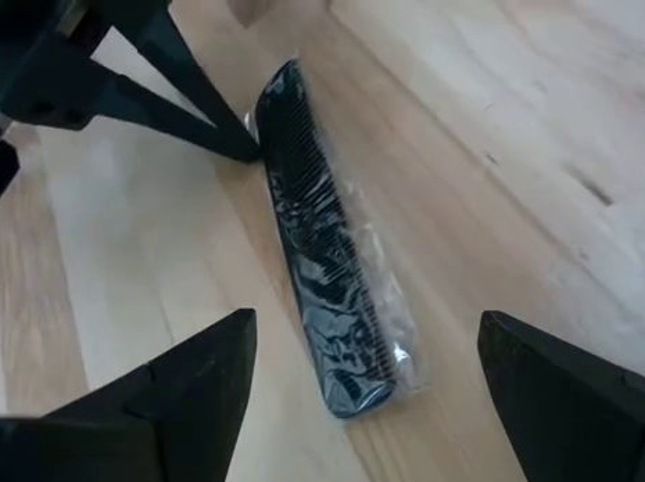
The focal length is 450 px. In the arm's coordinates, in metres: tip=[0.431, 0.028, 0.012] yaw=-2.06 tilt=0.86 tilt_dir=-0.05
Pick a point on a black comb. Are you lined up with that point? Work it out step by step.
Black comb: at (336, 309)
Where the gripper would land, going straight down: (401, 346)
Offset right in the picture ≈ -0.019 m
Offset up in the picture ≈ 0.012 m
Picture right, in the arm's axes = (cos(yaw), sin(yaw)) = (cos(-2.06), sin(-2.06)) = (-0.470, -0.883)
Picture up, in the arm's axes = (-sin(yaw), cos(yaw)) = (0.883, -0.470)
Move = offset right × picture right + offset up × picture up = -0.019 × (-0.470, -0.883) + 0.012 × (0.883, -0.470) = (0.020, 0.011) m
Target = tip + move = (0.431, 0.028) + (0.020, 0.011) = (0.451, 0.039) m
Length of the move = √(0.020² + 0.011²) = 0.023 m
Lined up (within 0.02 m)? 0.023 ≥ 0.02, so no
